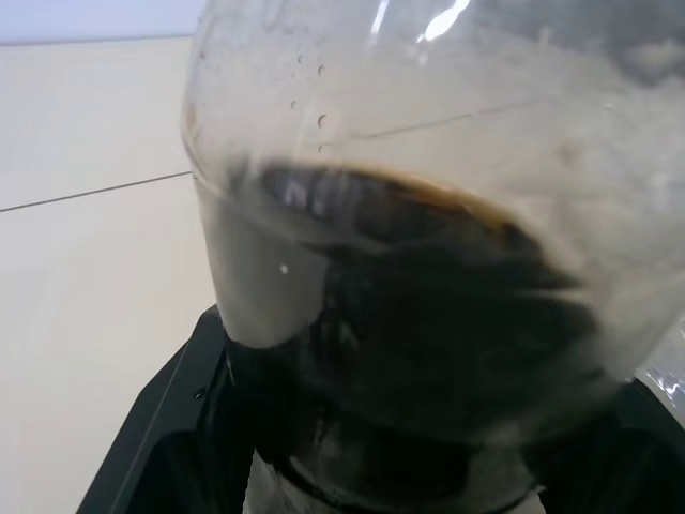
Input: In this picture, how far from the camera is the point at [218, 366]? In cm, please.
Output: 7.0 cm.
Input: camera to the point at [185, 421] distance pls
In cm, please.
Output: 6.1 cm.
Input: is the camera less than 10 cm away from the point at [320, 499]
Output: Yes.
